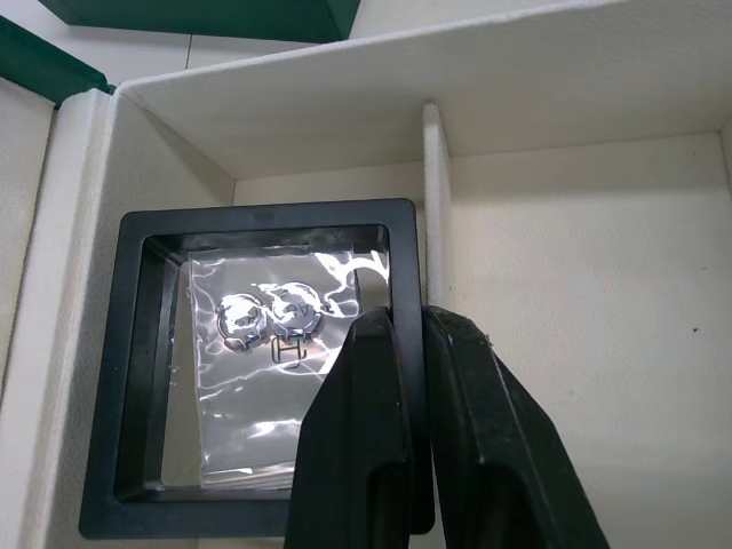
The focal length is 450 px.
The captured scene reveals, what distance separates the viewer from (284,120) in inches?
5.12

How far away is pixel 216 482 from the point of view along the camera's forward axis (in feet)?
0.32

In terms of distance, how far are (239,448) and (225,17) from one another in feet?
0.61

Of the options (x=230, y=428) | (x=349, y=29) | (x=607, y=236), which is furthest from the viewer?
(x=349, y=29)

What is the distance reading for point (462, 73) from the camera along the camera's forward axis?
0.11 m

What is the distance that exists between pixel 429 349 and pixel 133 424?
0.07 meters

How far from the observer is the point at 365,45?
0.332ft

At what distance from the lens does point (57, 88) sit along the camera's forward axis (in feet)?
0.38

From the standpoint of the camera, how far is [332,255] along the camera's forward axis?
0.11m

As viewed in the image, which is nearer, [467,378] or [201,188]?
[467,378]

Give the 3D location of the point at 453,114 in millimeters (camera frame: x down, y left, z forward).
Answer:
(-44, -24, 125)

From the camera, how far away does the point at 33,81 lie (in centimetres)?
11.2

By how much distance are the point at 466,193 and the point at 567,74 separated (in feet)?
0.15

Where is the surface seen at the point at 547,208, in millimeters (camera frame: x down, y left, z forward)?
(-20, -56, 138)

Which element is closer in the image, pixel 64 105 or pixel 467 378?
pixel 467 378

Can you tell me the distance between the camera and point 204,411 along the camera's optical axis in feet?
0.33

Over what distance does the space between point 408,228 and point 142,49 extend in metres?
0.22

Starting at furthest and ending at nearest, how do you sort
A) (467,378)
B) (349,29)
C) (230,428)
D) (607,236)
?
(349,29), (607,236), (230,428), (467,378)

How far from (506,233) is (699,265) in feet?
0.17

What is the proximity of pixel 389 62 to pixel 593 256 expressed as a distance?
80 mm

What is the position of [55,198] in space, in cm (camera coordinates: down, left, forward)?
(-1.9, 7.9, 11.3)

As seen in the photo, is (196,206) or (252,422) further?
(196,206)

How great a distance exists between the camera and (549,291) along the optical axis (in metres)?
0.13
